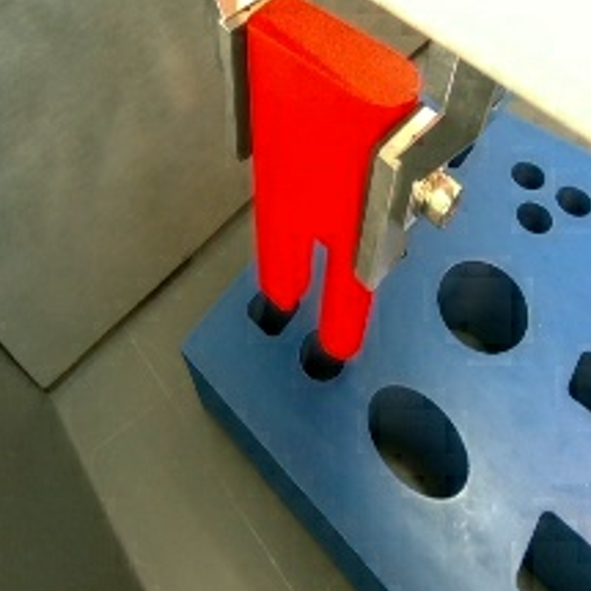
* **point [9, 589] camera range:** 148 mm
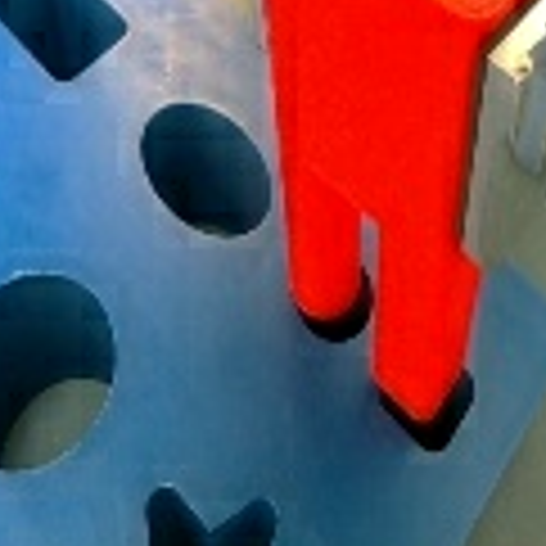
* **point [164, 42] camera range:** 240 mm
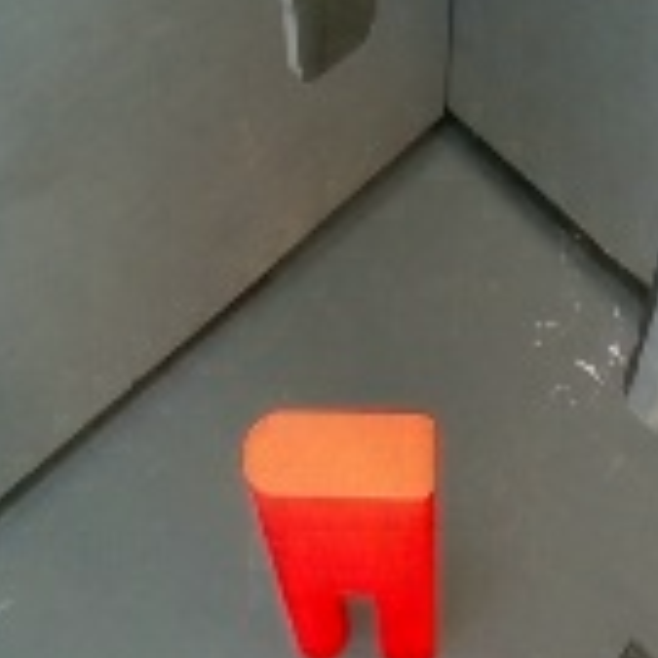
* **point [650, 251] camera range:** 336 mm
